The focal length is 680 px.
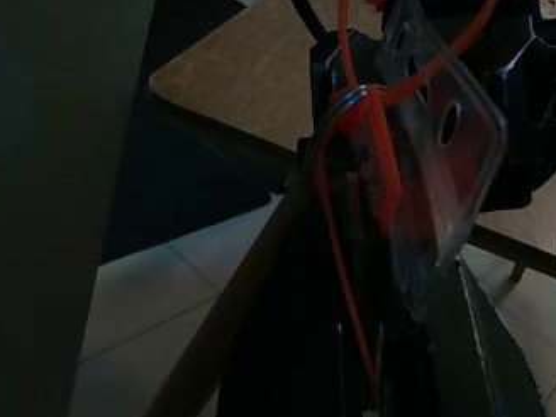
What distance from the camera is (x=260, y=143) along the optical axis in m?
0.450

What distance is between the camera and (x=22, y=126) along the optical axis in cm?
39.9

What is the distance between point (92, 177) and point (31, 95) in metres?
0.082

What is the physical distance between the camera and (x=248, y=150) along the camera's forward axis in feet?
1.498

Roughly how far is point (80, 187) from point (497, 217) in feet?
0.926

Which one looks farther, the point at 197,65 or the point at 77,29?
the point at 197,65

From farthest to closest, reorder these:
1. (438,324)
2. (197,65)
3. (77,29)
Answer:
(197,65) → (77,29) → (438,324)

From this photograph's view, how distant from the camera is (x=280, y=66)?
525mm

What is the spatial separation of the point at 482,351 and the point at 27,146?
382mm

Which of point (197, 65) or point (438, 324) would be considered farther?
point (197, 65)

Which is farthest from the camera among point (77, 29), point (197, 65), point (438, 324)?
point (197, 65)

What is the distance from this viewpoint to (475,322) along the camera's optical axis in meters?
0.076

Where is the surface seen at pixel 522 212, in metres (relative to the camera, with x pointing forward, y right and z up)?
(0.471, 0.172, -0.003)

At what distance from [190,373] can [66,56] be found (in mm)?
311

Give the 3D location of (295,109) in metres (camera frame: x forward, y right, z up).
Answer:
(0.484, 0.013, 0.072)

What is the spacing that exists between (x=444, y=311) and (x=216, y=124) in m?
0.384

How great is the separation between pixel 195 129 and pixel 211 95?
0.088ft

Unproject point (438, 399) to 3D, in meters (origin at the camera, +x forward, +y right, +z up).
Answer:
(0.070, 0.016, -0.019)

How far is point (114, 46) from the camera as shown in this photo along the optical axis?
410 millimetres

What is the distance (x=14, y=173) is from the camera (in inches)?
16.36

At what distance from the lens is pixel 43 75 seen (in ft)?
1.275

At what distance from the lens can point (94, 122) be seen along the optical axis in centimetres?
43.3
